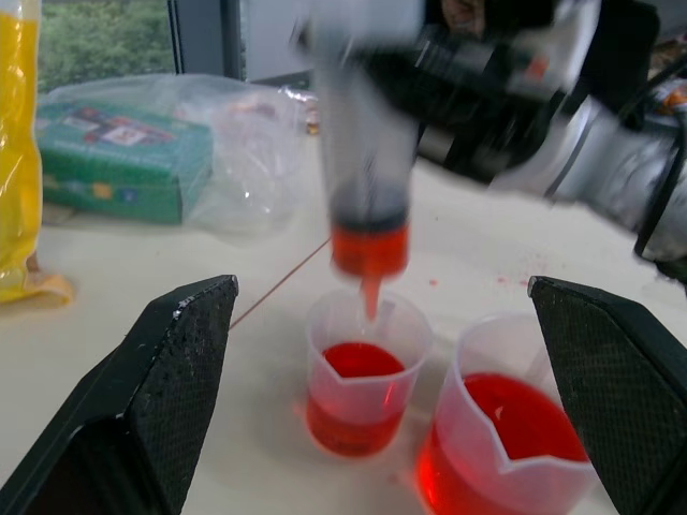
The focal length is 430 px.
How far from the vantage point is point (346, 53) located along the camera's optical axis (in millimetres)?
143

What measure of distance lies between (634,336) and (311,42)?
0.128m

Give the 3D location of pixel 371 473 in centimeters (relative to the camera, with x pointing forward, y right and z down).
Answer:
(26.9, 1.9, 13.7)

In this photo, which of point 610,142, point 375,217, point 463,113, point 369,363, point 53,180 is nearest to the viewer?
point 463,113

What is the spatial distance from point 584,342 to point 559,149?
0.556 feet

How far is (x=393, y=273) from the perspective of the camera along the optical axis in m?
0.207

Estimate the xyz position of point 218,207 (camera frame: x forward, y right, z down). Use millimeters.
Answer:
(474, -138, -58)

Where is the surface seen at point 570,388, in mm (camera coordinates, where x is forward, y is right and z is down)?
(85, 46, 26)

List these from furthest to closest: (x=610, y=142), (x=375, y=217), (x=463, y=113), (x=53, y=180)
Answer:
(x=53, y=180) > (x=610, y=142) > (x=375, y=217) > (x=463, y=113)

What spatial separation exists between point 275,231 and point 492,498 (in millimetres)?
330

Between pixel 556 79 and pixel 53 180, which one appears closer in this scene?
pixel 556 79

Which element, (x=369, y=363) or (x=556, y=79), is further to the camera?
(x=369, y=363)

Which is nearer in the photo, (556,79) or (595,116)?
(556,79)

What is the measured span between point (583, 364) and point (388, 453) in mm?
228

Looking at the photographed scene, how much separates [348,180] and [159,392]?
0.126 m

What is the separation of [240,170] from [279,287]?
0.186 meters

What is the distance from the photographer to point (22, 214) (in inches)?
13.24

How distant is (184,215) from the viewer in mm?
449

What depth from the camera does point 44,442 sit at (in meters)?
0.055

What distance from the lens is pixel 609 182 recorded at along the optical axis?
23.0cm

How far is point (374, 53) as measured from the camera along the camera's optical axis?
142 millimetres

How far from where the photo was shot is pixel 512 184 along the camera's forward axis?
21.8 cm

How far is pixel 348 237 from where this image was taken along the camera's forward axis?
0.196 m
